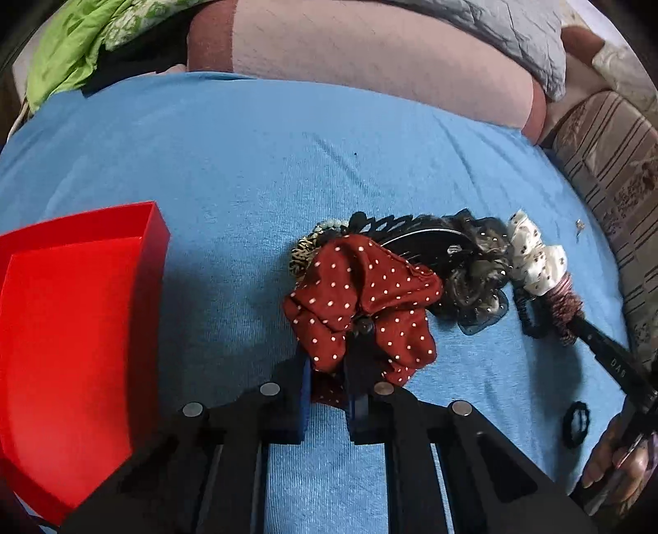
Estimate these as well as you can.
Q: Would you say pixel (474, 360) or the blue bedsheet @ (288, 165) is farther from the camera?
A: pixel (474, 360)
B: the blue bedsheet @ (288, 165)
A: B: the blue bedsheet @ (288, 165)
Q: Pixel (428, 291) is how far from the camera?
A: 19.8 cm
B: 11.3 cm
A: B: 11.3 cm
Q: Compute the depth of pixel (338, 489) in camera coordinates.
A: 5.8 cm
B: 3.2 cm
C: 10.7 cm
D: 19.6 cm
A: C: 10.7 cm
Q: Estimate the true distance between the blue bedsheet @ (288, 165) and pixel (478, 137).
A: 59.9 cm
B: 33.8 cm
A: B: 33.8 cm
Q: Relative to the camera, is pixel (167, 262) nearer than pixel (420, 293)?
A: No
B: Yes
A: A: No
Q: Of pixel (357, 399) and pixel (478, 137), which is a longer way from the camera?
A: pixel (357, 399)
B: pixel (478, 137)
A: B: pixel (478, 137)
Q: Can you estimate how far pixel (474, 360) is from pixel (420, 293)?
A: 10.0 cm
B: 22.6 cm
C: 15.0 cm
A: A: 10.0 cm
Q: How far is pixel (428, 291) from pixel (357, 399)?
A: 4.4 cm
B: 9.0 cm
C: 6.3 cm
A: C: 6.3 cm
